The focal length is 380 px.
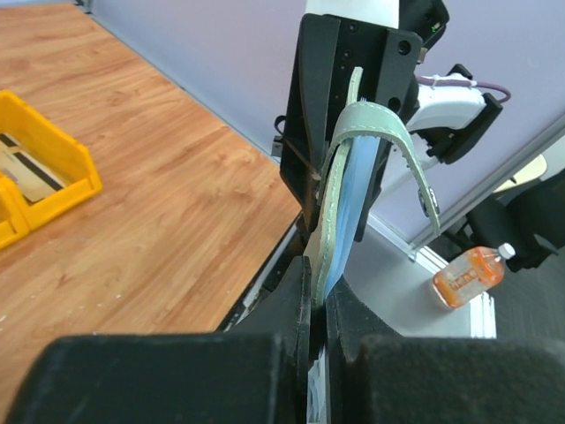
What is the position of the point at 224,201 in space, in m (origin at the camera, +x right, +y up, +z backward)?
(-0.111, 0.020, -0.762)

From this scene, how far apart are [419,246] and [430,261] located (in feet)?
0.20

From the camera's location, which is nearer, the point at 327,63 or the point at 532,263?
the point at 327,63

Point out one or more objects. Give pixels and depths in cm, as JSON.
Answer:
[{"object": "tan card", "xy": [16, 159], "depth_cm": 59.3}]

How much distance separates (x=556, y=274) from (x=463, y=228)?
1664 mm

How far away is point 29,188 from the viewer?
0.57 metres

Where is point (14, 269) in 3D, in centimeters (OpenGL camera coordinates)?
(-33.7, -7.3, -51.4)

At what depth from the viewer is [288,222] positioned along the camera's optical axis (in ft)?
2.67

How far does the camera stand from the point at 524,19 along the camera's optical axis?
2.092 ft

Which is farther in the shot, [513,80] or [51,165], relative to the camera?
[513,80]

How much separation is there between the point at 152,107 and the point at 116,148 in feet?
0.52

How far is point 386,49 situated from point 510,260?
250.0 centimetres

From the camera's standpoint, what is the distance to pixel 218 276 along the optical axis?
2.130ft

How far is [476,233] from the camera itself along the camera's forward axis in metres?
2.20

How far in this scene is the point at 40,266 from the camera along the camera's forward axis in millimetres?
530

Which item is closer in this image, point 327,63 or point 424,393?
point 424,393

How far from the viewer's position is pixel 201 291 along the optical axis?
2.028 ft

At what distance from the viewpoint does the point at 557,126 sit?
68.8cm
